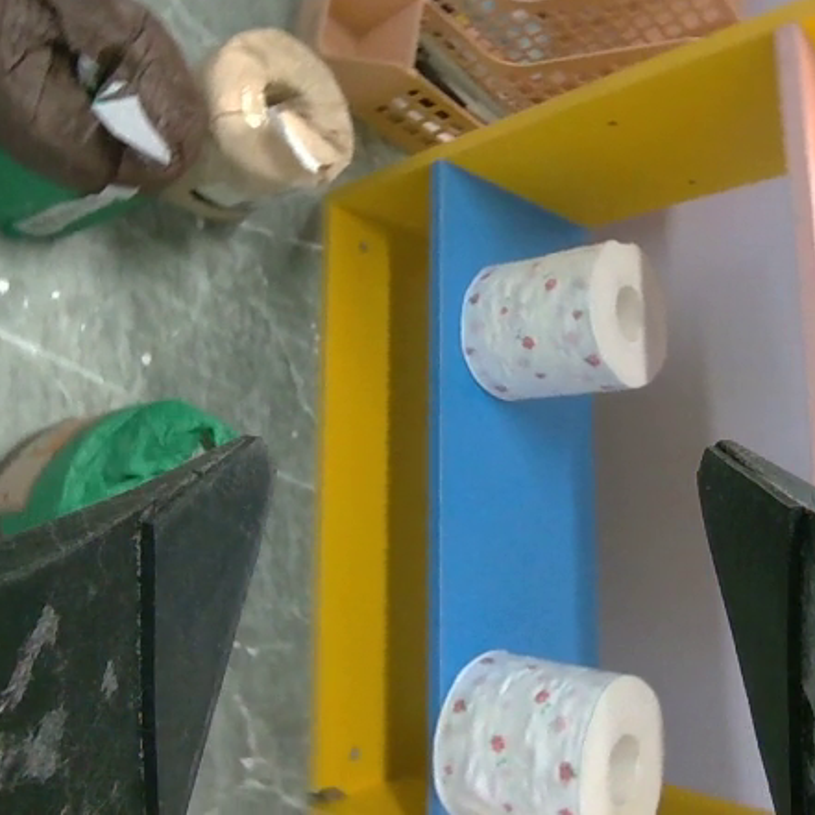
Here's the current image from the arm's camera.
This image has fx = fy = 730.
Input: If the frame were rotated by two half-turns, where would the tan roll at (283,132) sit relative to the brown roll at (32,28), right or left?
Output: right
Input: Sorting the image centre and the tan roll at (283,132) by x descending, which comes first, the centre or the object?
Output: the centre
